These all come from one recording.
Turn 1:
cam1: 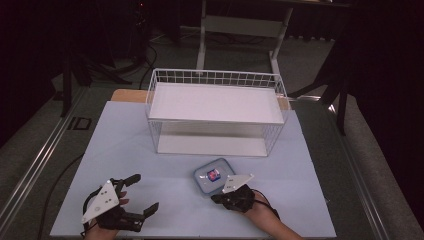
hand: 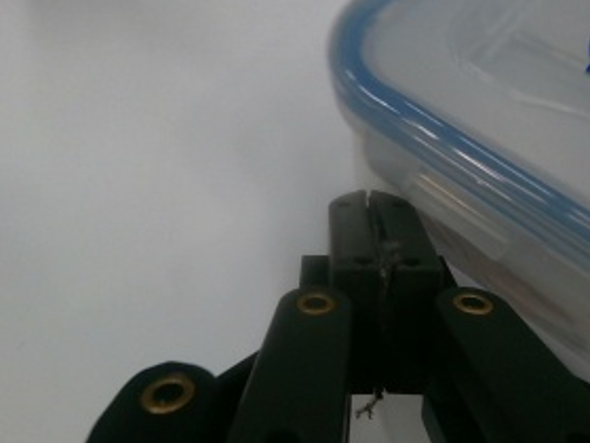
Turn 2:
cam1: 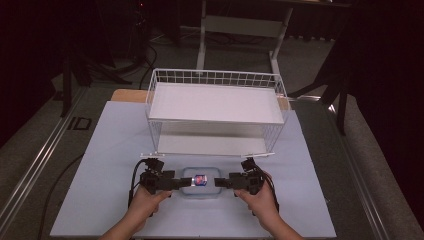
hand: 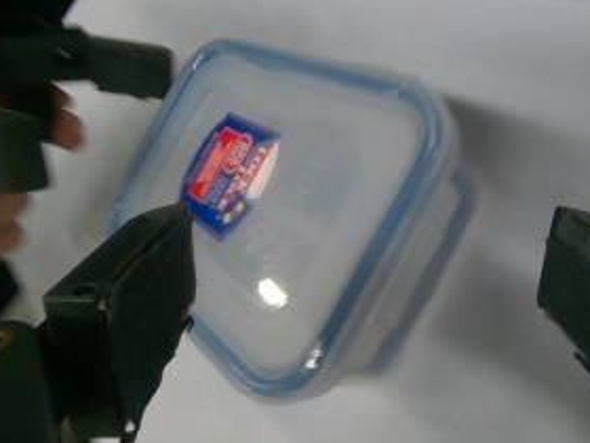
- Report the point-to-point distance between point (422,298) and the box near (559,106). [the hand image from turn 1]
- 9.7 centimetres
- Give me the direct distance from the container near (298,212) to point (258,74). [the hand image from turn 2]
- 5.7 centimetres
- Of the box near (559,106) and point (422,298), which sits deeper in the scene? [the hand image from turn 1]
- the box near (559,106)
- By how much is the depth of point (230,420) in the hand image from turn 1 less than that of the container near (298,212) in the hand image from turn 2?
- 6.2 centimetres
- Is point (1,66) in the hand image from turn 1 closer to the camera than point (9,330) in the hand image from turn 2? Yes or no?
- no
